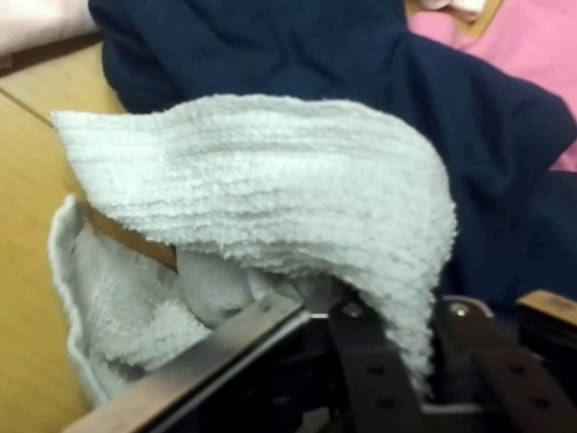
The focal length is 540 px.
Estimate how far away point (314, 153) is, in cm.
14.0
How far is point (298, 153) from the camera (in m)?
0.141
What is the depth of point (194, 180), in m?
0.147
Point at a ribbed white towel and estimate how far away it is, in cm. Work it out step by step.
Pixel: (288, 185)
Edges: (231, 261), (315, 101)
Size in the image = sqrt((315 - 231)^2 + (261 - 101)^2) = 181 px
True size: about 4.8 cm
Depth = focal length * true size / size in the image = 540 * 4.8 / 181 = 14.3 cm
